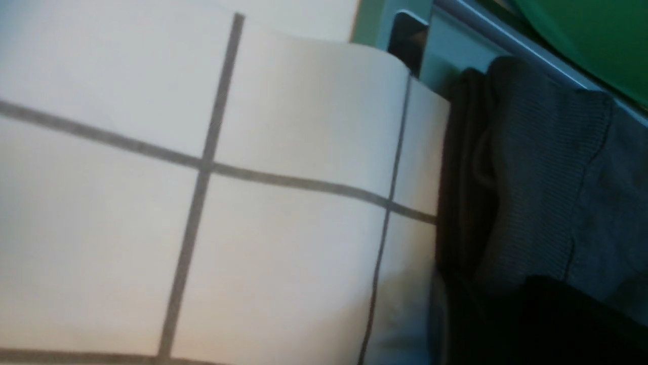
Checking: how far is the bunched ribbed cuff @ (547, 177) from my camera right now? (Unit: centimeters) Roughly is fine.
approx. 12 centimeters
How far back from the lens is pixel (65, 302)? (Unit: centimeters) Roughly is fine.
approx. 7 centimeters
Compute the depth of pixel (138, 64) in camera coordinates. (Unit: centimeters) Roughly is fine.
approx. 8 centimeters
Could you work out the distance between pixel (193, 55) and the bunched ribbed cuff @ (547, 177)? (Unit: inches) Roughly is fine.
approx. 3 inches
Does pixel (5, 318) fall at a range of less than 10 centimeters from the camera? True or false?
true
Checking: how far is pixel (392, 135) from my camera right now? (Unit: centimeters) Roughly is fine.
approx. 10 centimeters
